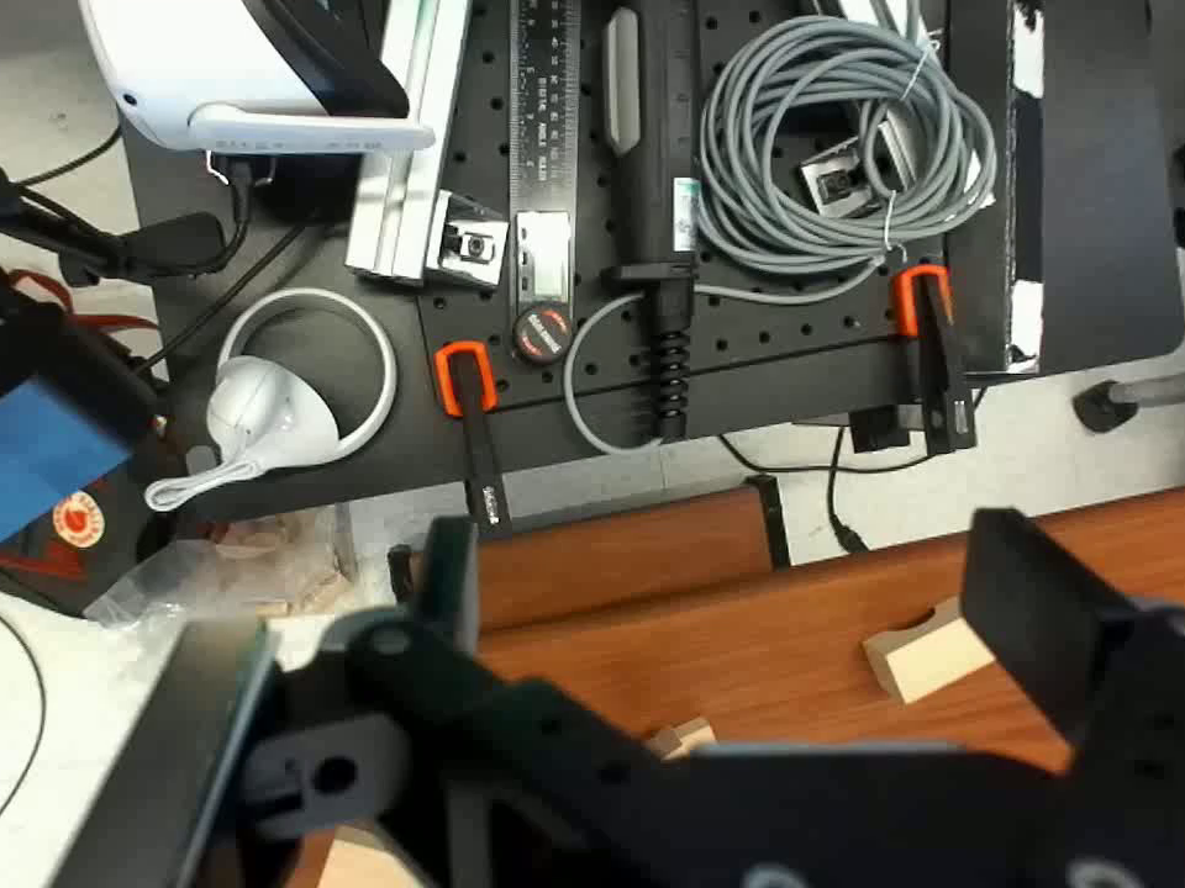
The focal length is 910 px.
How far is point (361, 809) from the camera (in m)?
0.115
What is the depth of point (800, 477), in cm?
134.1
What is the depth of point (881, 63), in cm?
50.5
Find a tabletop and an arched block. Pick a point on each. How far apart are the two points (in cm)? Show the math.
Tabletop: at (793, 659), depth ~ 50.8 cm
Arched block: at (928, 656), depth ~ 48.8 cm
Offset across the image ~ 6.8 cm
Depth offset = 50.8 - 48.8 = 2.0 cm
Total distance = sqrt(offset across the image**2 + depth offset**2) = sqrt(6.8**2 + 2.0**2) = 7.1 cm
